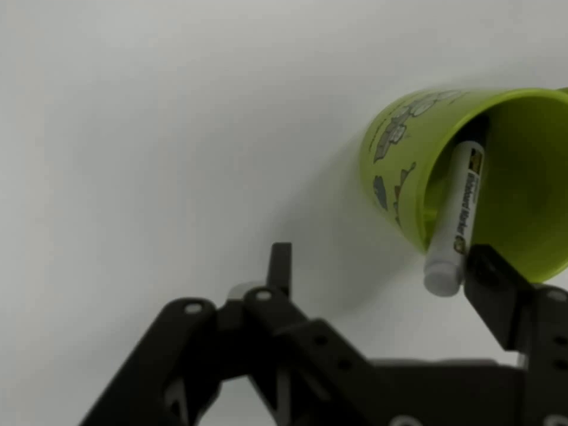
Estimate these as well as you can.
**Which of pixel (42, 128) and pixel (504, 263) is at the greater distance from the camera?**
pixel (42, 128)

**I want the one farther from the camera, pixel (120, 213) or pixel (358, 363).**
pixel (120, 213)

**Between pixel (120, 213) and pixel (85, 350), how far is it, in centimeters? Just the number.**
9.6

**What is the distance between the camera and pixel (85, 350), in centimeters? Just the number.**
28.7

**Please give distance of pixel (42, 128) from pixel (504, 263). Report lengths in centimeters. Just the number.**
24.2

**Need depth of pixel (137, 92) from the camera. Report lengths in centimeters. Just the number.**
24.8

**Could you estimate how far pixel (517, 35) is from the camera, in centimeters? Just the number.**
25.9

